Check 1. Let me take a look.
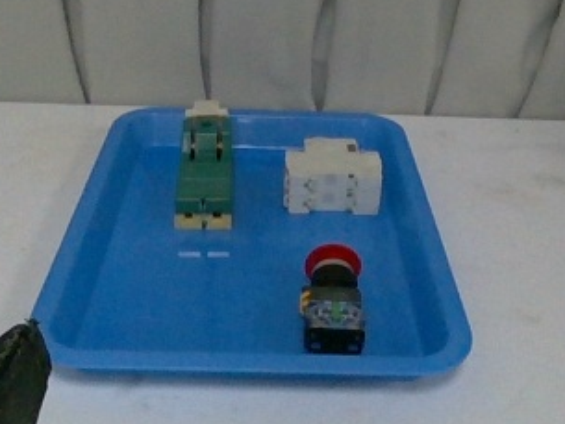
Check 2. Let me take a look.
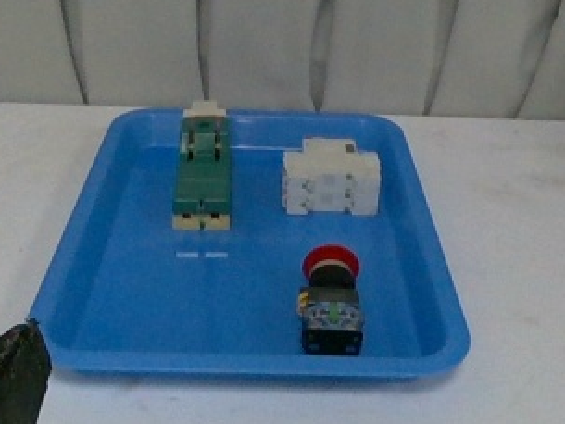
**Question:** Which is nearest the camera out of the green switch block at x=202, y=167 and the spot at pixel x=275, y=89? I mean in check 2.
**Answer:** The green switch block at x=202, y=167

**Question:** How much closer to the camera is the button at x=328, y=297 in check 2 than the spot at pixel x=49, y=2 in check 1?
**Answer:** 207 millimetres

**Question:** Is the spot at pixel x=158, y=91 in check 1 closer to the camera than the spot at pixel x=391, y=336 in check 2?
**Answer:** No

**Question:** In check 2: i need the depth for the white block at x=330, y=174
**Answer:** 573 millimetres

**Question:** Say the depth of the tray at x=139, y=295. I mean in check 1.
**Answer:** 502 millimetres

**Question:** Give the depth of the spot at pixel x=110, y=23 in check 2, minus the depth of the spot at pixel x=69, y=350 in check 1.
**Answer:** 259 millimetres

